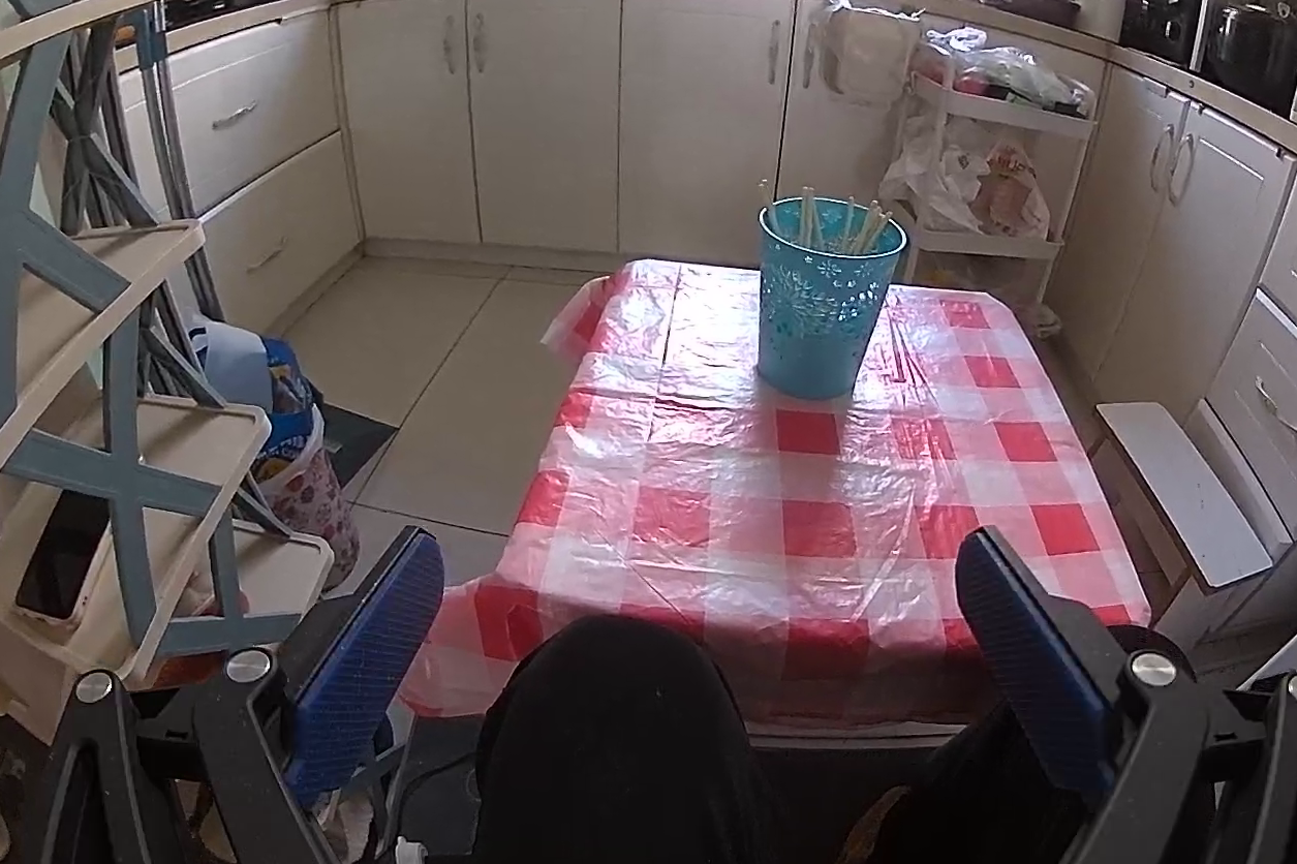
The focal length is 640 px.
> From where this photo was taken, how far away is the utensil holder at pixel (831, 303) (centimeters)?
54 cm
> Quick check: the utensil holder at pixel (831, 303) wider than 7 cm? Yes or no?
yes
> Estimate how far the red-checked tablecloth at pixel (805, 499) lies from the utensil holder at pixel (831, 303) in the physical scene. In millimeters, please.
168 mm
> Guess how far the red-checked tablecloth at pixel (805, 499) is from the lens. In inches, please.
20 in
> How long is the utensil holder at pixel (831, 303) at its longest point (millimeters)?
200 mm
